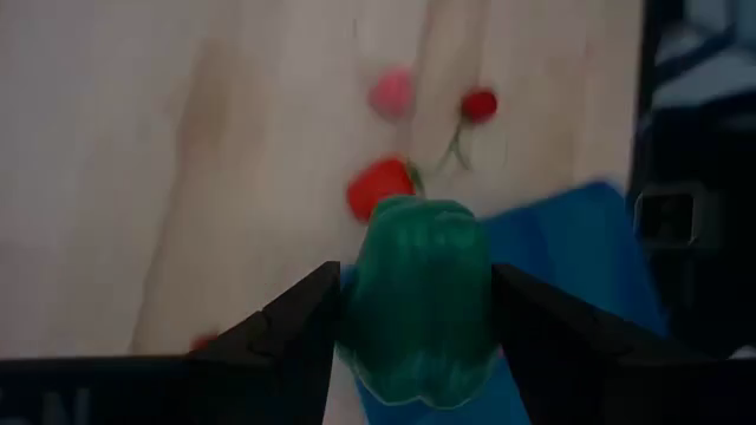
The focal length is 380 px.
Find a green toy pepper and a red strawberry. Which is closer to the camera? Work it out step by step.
Green toy pepper: pixel (416, 346), depth ≈ 9.2 cm
Red strawberry: pixel (382, 182), depth ≈ 22.2 cm
Depths: 9.2 < 22.2
Closer: green toy pepper
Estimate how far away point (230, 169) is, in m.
0.224
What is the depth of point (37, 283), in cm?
19.4
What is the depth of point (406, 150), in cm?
25.5
